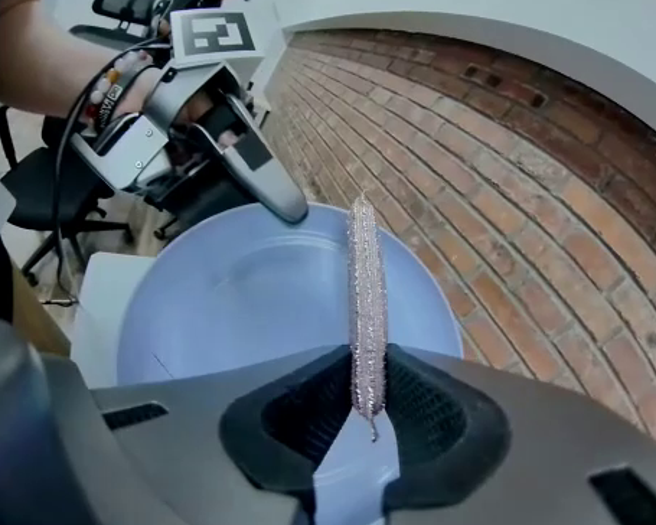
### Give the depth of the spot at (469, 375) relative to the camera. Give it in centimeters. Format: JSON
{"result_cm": 6.8}

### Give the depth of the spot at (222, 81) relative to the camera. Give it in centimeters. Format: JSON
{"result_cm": 11.5}

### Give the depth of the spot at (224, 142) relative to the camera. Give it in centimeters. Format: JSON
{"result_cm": 13.3}

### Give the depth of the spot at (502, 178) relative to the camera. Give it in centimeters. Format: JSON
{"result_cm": 31.2}

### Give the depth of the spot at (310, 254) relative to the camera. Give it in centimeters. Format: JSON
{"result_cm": 18.9}

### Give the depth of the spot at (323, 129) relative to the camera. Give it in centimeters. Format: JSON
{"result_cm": 84.2}

